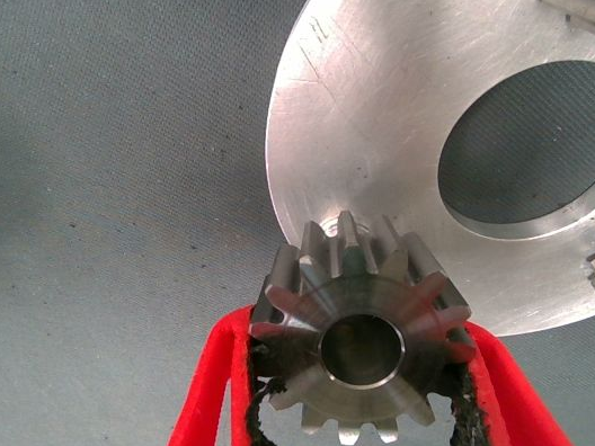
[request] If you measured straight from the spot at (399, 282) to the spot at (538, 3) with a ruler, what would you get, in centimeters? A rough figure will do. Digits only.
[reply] 7
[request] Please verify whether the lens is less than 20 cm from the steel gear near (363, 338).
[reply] yes
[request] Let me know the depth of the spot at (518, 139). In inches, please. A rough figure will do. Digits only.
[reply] 4
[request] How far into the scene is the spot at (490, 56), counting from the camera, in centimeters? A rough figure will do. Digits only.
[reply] 10
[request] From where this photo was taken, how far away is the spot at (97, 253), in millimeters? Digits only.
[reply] 138
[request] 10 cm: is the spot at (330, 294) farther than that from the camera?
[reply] no
